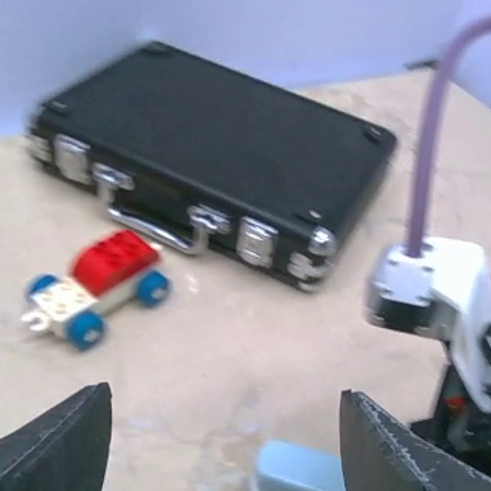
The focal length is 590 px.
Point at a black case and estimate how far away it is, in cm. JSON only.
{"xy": [206, 157], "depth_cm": 50.3}
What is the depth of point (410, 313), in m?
0.25
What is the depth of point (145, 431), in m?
0.39
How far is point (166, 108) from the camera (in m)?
0.55
